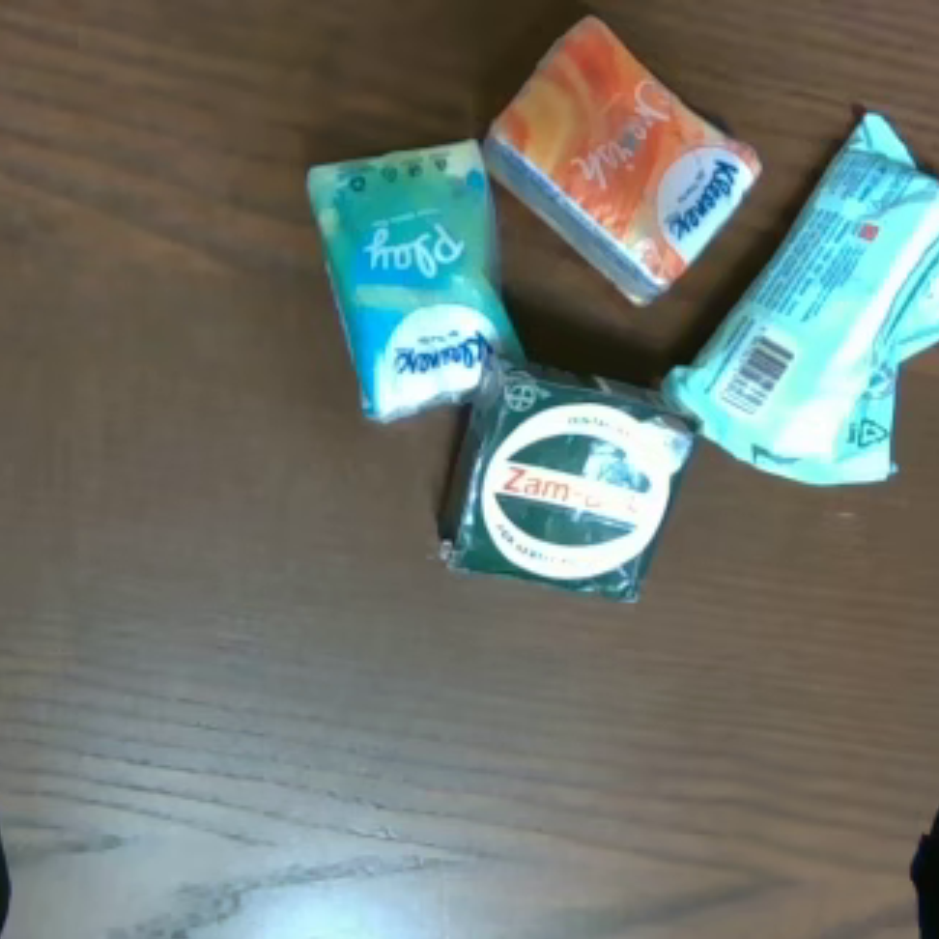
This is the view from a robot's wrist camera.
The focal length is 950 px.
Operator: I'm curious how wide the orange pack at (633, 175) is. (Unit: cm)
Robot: Probably around 7.2 centimetres.
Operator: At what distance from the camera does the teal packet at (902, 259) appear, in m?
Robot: The teal packet at (902, 259) sits about 0.289 metres away.
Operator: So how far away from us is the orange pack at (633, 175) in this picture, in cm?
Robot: I'd say 28.3 centimetres.
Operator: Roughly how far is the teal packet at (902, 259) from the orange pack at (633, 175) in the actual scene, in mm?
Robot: They're about 88 millimetres apart.
